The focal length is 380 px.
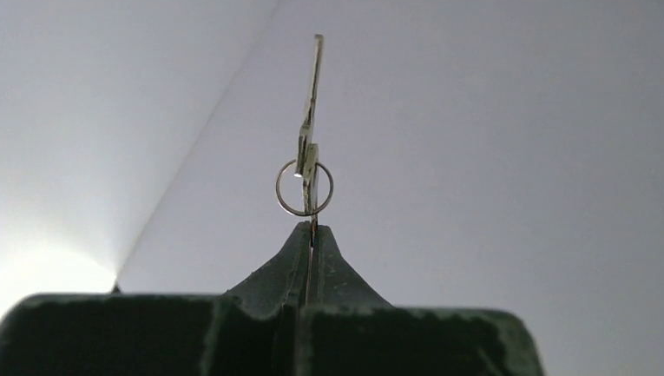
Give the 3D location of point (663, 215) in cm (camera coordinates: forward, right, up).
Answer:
(35.0, 31.3, -2.6)

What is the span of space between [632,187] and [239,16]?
58.2 centimetres

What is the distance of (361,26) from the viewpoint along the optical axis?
0.543m

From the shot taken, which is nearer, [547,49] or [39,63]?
[547,49]

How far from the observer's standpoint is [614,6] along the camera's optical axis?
1.255ft

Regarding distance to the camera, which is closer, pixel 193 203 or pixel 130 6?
pixel 130 6

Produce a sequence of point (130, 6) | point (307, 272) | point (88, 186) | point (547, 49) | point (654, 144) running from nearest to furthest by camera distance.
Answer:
point (307, 272) → point (654, 144) → point (547, 49) → point (130, 6) → point (88, 186)

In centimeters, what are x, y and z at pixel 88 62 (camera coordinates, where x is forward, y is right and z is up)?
(51.0, -33.6, 17.2)

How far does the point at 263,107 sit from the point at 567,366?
1.757 ft

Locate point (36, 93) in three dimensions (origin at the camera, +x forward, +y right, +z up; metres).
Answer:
(0.496, -0.395, 0.127)

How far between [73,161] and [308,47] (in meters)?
0.412

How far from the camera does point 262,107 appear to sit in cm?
62.8

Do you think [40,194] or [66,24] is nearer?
[66,24]

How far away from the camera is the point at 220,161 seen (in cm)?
66.7

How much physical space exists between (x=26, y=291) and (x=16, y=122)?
333 mm

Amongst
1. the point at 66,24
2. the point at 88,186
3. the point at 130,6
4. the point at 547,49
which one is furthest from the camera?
the point at 88,186

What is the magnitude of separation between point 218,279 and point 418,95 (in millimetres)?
438

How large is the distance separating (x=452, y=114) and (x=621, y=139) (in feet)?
0.570

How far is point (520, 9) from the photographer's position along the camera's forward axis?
43.1cm

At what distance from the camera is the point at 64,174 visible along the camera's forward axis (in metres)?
0.584

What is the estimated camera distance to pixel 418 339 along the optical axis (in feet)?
0.107

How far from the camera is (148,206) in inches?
29.15

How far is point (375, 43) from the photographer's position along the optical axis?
52.8 centimetres
